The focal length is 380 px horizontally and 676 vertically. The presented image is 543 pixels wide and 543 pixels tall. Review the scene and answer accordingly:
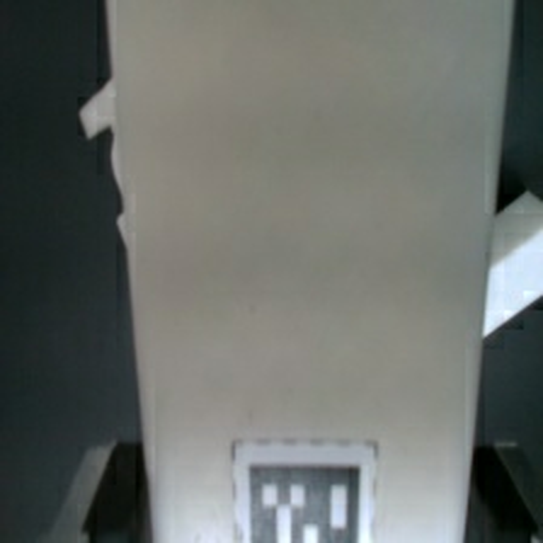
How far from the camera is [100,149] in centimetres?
22.6

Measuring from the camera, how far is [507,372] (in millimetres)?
248

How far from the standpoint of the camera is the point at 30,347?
0.252 metres

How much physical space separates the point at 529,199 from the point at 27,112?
290 millimetres

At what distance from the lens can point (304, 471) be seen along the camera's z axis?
0.201 feet

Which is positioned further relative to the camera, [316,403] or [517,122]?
[517,122]

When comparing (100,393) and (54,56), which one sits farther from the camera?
(100,393)

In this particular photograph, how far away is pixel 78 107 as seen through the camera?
221 mm

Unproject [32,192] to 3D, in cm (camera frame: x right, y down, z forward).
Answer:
(-14.6, -2.5, 23.2)

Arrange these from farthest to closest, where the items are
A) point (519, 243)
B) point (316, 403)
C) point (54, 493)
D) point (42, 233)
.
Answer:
point (54, 493)
point (42, 233)
point (519, 243)
point (316, 403)

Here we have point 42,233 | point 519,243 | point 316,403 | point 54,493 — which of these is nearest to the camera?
point 316,403

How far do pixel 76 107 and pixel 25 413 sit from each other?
128mm

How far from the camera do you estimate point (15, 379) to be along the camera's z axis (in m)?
0.257

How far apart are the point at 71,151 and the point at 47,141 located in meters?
0.014

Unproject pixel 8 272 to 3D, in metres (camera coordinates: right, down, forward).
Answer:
(-0.168, 0.002, 0.242)

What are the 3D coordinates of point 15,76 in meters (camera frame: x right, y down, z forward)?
(-0.148, -0.061, 0.218)

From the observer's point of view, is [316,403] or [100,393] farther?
[100,393]

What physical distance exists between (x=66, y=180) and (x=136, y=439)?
106mm

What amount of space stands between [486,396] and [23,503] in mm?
324

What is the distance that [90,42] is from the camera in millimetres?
214

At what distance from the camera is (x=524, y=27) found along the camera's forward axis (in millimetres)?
208

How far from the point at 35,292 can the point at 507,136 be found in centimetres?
29.1

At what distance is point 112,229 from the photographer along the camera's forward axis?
23.5cm
